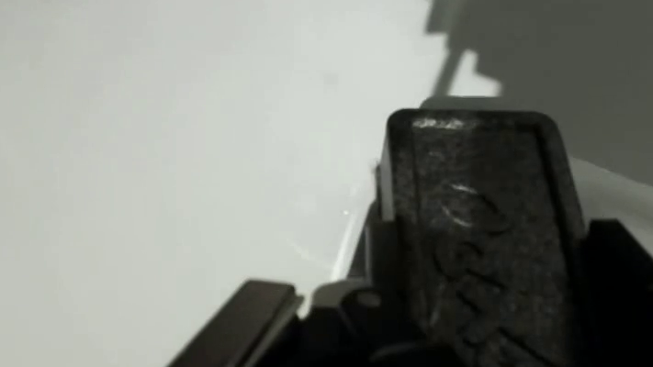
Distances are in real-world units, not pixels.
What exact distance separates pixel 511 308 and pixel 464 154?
0.05 metres

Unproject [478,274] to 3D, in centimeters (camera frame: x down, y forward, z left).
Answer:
(2.2, 15.8, -3.6)

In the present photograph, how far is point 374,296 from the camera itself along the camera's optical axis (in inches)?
4.86

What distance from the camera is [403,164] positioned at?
0.580ft

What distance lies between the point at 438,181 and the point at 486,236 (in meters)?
0.02

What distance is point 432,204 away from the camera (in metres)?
0.17

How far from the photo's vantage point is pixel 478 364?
0.15 metres

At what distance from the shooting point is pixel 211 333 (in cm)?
11.1

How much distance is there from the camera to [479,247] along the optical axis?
0.16m

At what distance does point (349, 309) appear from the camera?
0.12m

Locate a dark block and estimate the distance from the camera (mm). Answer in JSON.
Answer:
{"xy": [478, 175], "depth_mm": 175}

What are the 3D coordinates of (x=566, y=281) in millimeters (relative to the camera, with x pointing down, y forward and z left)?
(23, 157, -57)

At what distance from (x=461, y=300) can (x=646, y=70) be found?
295 millimetres

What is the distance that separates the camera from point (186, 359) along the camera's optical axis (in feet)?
0.34

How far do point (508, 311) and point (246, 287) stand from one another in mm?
65
